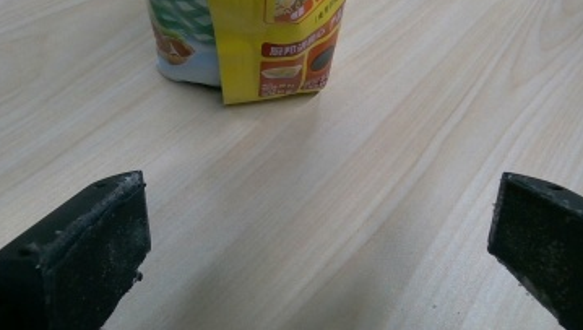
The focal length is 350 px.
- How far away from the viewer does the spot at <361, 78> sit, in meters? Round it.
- 0.17 m
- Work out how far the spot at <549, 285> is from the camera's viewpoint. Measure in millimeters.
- 70 mm
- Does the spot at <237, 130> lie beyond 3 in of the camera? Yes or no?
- yes
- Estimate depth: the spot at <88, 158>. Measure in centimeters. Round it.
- 14 cm
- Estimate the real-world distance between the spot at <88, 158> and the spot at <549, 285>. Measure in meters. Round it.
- 0.15 m
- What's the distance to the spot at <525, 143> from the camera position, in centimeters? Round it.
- 17 cm
